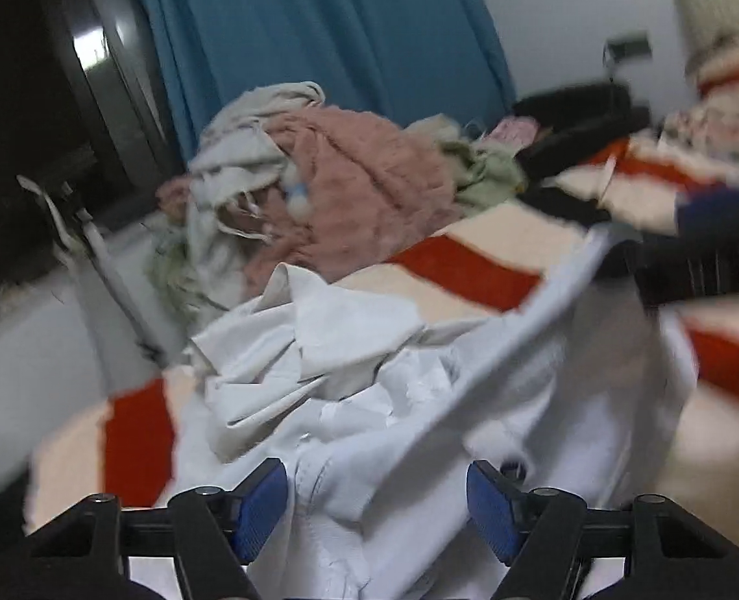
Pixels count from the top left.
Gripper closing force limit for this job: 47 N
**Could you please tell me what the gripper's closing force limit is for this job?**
The gripper's closing force limit is 47 N.

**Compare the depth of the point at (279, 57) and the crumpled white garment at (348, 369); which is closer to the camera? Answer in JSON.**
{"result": "crumpled white garment at (348, 369)"}

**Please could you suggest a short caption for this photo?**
White garment on striped fabric

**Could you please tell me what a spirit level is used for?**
A spirit level is used to check whether a surface is perfectly horizontal or vertical.

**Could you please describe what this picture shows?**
A crumpled white garment lies on a cream and red striped surface in front of a gripper's jaws, with a heap of pink, pale and green fabrics and a blue curtain behind it.

